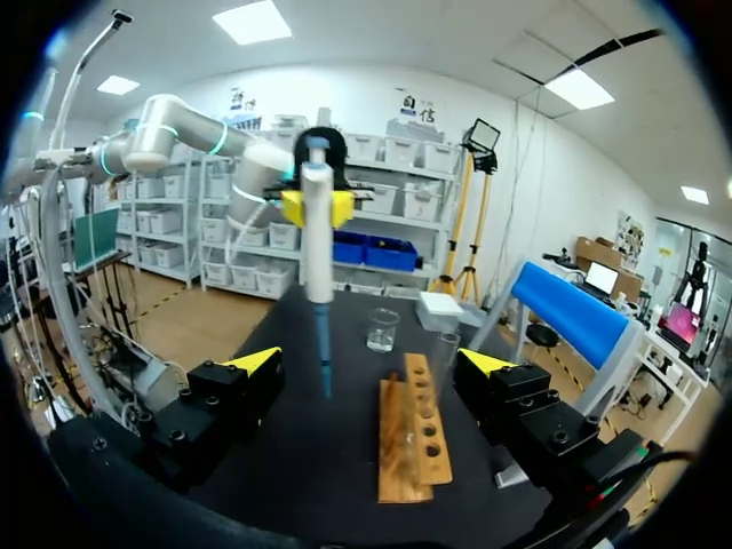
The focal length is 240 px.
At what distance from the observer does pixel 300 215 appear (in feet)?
0.649

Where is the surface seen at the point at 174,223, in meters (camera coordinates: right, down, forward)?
(-2.388, -0.538, 2.180)

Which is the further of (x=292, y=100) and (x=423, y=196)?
(x=292, y=100)

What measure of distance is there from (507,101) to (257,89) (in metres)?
2.911

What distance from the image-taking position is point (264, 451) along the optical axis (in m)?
0.238

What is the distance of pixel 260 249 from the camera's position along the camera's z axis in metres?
2.023

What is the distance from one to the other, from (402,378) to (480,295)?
8.195ft

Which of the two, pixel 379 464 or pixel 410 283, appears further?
pixel 410 283

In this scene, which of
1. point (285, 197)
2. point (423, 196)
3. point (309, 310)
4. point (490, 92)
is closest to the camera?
point (285, 197)

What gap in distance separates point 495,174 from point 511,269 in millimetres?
1123

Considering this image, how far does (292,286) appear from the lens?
810 mm

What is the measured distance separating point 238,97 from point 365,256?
2.466 metres

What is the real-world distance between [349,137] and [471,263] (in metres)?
1.545

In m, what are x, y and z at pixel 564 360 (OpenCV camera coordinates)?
(1.912, 0.919, 1.679)

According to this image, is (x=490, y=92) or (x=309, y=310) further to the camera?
(x=490, y=92)

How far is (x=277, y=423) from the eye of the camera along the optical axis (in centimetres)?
29.3

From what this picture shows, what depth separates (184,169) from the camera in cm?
214.0

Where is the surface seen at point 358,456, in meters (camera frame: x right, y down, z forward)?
(-0.017, 0.266, 0.263)

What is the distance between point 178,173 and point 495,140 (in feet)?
11.399

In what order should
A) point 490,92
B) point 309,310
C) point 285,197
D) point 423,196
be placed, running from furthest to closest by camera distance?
1. point 490,92
2. point 423,196
3. point 309,310
4. point 285,197

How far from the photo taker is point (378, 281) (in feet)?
7.508

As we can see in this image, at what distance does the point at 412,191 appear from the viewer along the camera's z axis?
180.6cm

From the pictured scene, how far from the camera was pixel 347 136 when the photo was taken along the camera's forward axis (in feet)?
5.926
